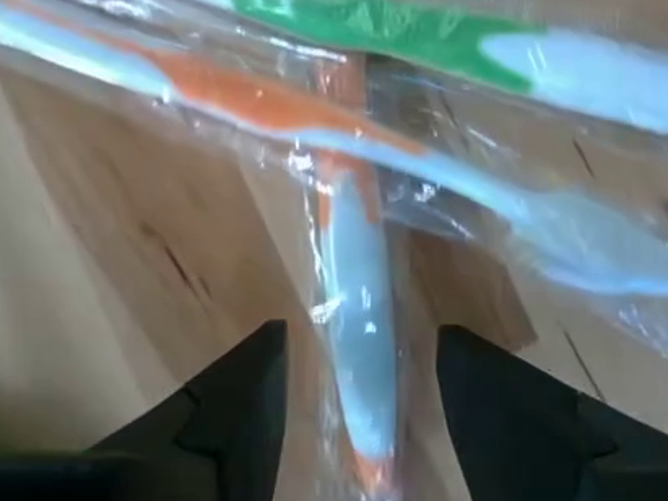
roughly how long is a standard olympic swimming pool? 50 metres
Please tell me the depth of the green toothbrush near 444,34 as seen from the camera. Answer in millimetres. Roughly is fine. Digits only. 100
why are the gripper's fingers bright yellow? they aren't yellow, the gripper's fingers are black.
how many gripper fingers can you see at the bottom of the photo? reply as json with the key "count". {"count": 2}
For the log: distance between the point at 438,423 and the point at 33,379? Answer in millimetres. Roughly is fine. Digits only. 94
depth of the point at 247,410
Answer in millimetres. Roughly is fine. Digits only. 69
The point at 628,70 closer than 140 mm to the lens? yes
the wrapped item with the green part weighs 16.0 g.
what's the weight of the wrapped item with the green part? it weighs 16.0 g.
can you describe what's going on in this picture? some items that look like toothbrushes in clear plastic wrappers are lying on a wooden surface, a few of them crossing over each other. they're pale with orange or green parts. a gripper is reaching in from the bottom of the view.
